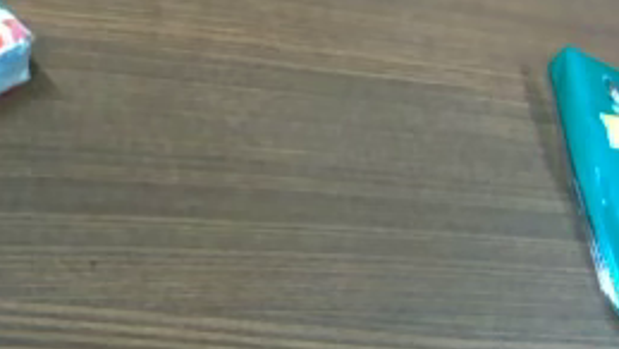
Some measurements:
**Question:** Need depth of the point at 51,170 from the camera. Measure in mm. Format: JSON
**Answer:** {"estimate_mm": 267}

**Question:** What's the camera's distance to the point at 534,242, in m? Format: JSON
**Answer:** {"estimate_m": 0.337}

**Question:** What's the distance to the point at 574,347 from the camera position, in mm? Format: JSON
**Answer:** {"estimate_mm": 313}

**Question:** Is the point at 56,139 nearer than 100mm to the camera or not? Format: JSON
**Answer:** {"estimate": false}

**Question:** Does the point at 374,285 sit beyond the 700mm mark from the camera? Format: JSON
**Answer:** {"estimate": false}

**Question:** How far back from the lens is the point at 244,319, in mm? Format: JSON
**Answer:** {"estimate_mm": 264}

